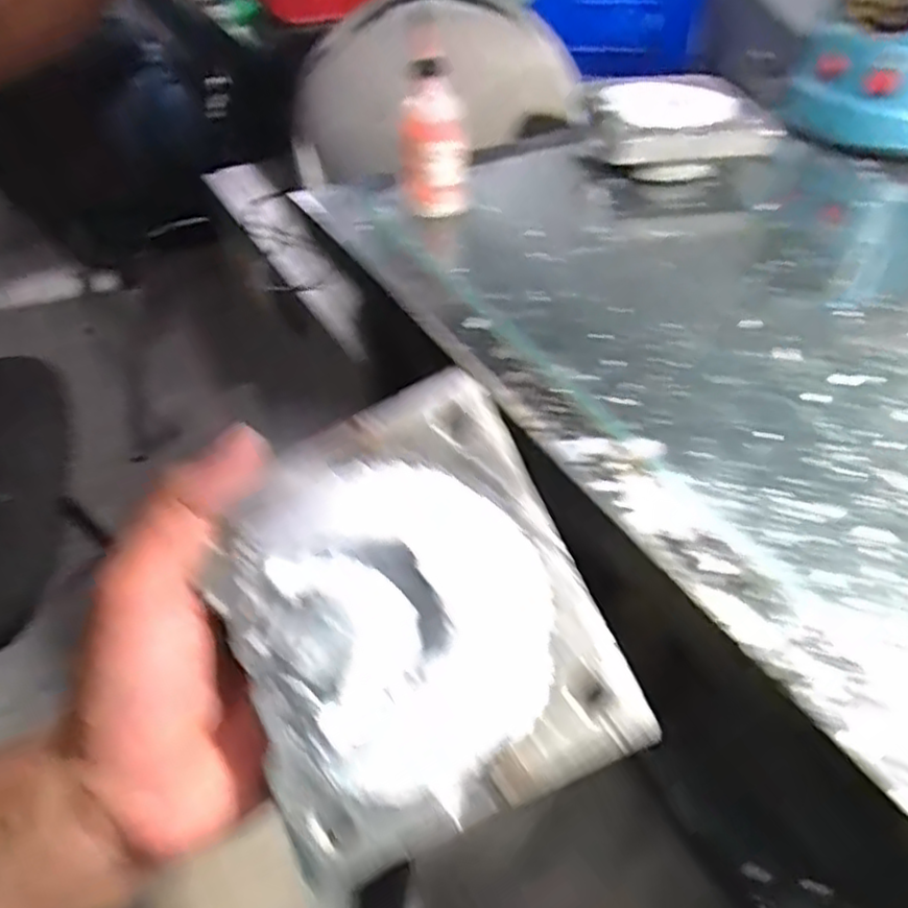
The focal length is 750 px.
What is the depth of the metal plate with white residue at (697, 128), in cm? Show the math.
Edge pixels: (593, 144), (785, 131)
Physical size: about 14.9 cm
Apparent size = sqrt((785 - 593)^2 + (144 - 131)^2) = 192 px
Distance = focal length * physical size / apparent size = 750 * 14.9 / 192 = 58.2 cm
